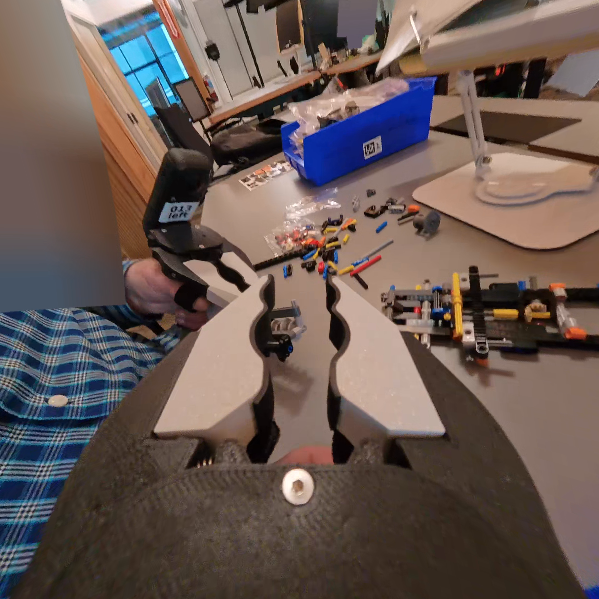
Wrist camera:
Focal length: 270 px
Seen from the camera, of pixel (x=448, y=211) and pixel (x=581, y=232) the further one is pixel (x=448, y=211).
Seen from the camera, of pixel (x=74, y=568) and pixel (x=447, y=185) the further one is pixel (x=447, y=185).
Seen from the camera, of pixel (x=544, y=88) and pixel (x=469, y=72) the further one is pixel (x=544, y=88).
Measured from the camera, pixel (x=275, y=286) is 37.1 cm away.
